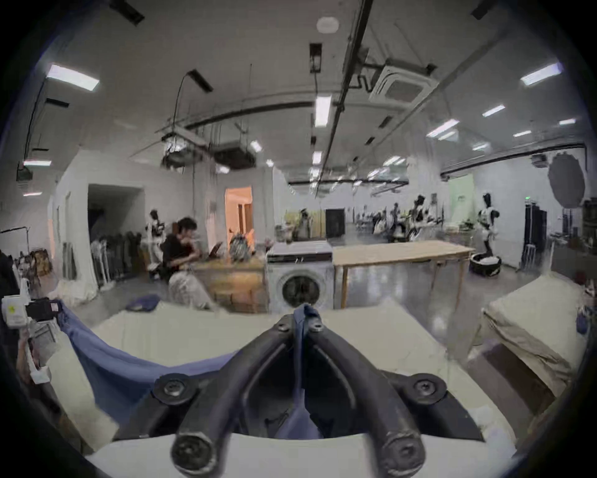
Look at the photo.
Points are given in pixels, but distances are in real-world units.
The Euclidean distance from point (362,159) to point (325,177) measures 1.91m.
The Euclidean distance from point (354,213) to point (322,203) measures 1.43m.
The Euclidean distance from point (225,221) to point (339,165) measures 5.33m.
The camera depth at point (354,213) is 7.47m.
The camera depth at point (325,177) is 7.41m.
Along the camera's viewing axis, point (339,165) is 7.26m out.
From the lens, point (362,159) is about 7.06m away.
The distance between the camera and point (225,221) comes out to 6.38m.
